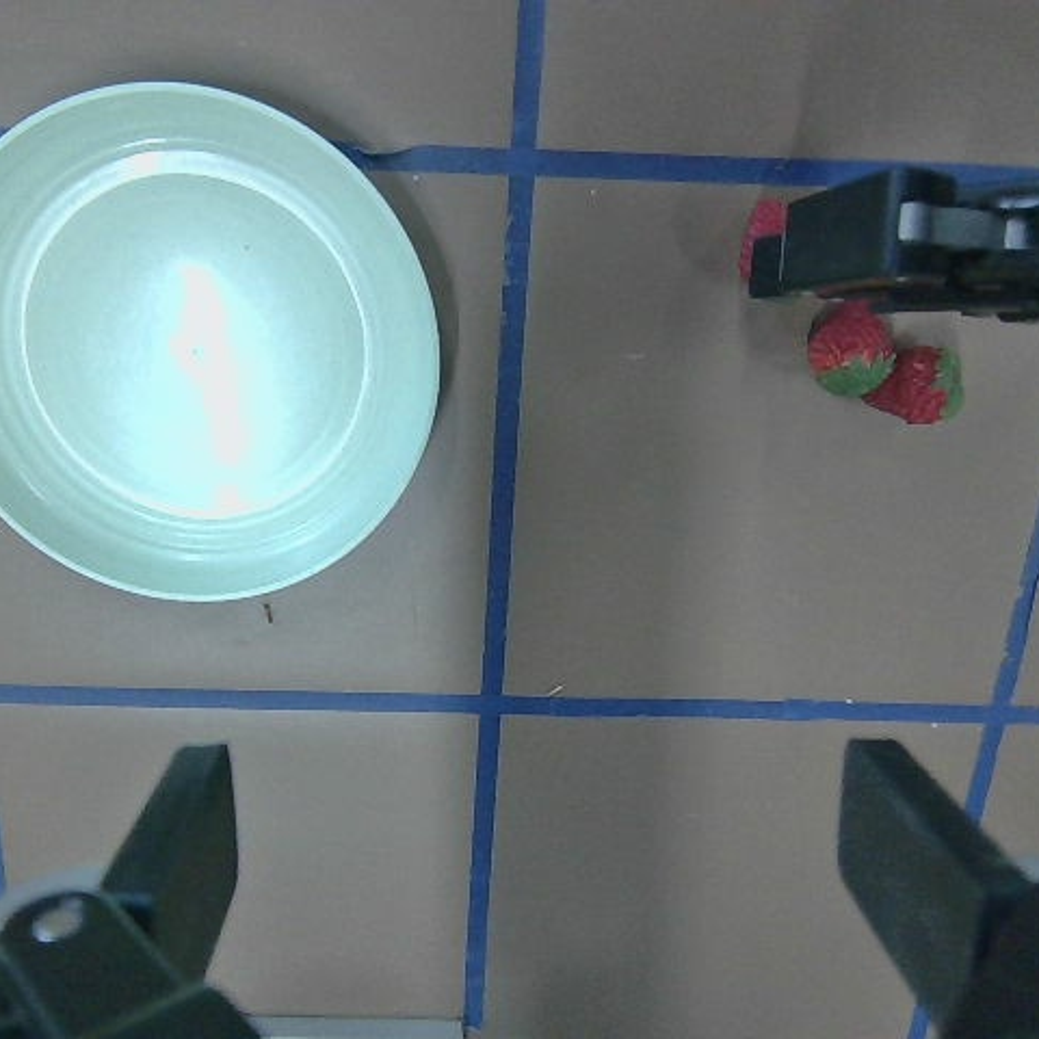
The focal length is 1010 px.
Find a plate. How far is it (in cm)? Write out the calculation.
Position in the image: (178, 345)
Edge pixels: (178, 85), (178, 598)
Size in the image = 598 - 85 = 513 px
Actual size ≈ 19.6 cm
Distance from the camera = focal length * actual size / size in the image = 1010 * 19.6 / 513 = 38.6 cm
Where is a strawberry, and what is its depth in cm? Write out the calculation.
Position in the image: (847, 345)
Edge pixels: (808, 348), (892, 348)
Size in the image = 892 - 808 = 84 px
Actual size ≈ 3.1 cm
Distance from the camera = focal length * actual size / size in the image = 1010 * 3.1 / 84 = 37.3 cm
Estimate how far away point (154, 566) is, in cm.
41.8
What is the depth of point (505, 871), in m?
0.50
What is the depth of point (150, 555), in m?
0.42
